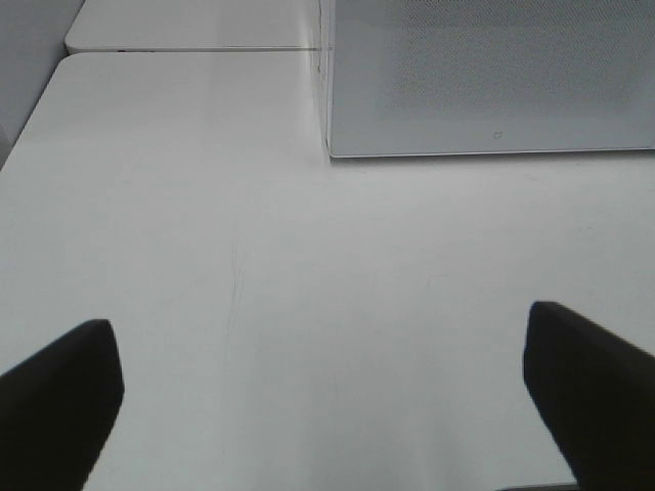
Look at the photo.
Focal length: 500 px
The nearer to the camera, of pixel 392,216 and pixel 222,85, is pixel 392,216.
In camera coordinates, pixel 573,304 has a depth of 434 mm.
Relative to the camera, pixel 436,41 sits at a depth of 442 mm.
Looking through the camera, pixel 176,350 is about 407 mm away.
The camera is separated from pixel 594,278 by 452 mm.
The distance from the camera to pixel 176,140 is 575 mm.
The Euclidean distance from pixel 176,140 to pixel 573,304 measures 438 mm.
